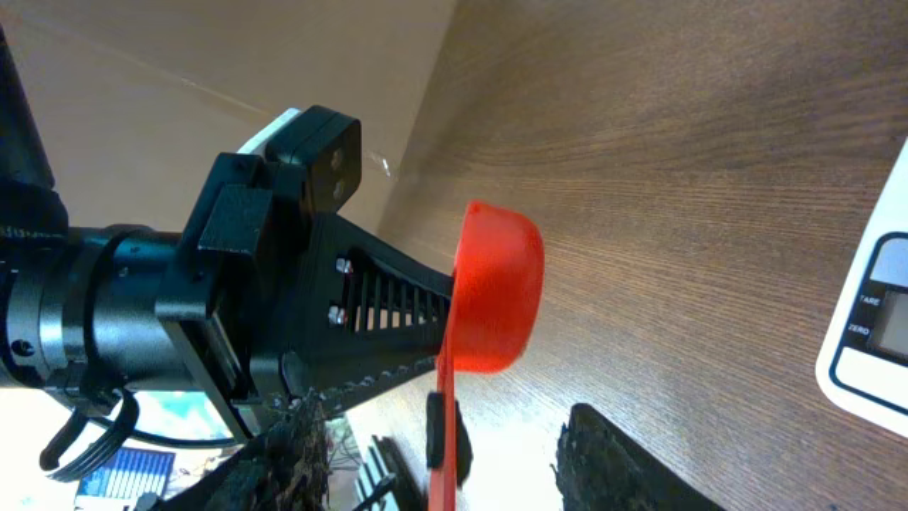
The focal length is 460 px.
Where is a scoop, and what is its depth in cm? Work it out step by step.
Pixel: (500, 261)
Opposite edges: (440, 353), (510, 366)
Apparent size = sqrt((510 - 440)^2 + (366 - 353)^2) = 71 px
Real size ≈ 2.3 cm
Depth = focal length * real size / apparent size = 460 * 2.3 / 71 = 14.9 cm
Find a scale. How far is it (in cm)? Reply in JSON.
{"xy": [861, 361], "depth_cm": 15.6}
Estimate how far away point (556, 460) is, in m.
0.288
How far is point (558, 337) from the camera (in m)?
0.323
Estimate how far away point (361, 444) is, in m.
0.603
